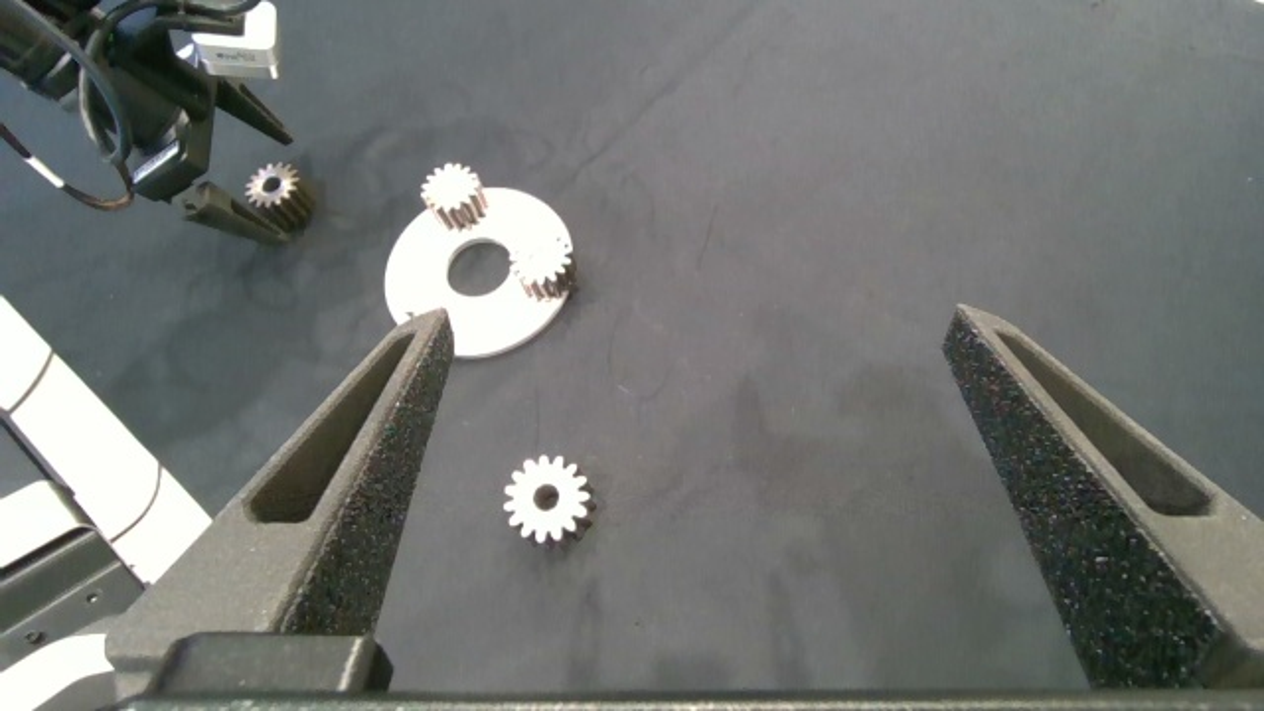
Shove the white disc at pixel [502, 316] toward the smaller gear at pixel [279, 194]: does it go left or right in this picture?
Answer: Left.
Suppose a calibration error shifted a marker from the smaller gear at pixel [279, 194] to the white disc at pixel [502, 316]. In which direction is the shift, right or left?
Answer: Right.
